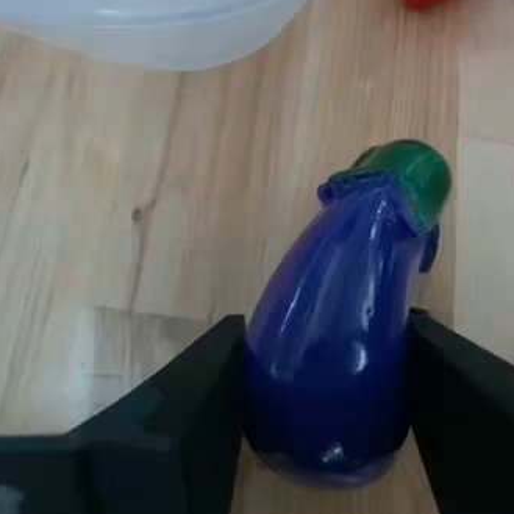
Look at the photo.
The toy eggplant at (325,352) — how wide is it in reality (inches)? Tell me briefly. Maybe 1.0 inches.
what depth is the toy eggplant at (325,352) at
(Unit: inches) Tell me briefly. Somewhere near 3.2 inches.
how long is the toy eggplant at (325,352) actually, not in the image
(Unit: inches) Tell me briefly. close to 2.6 inches
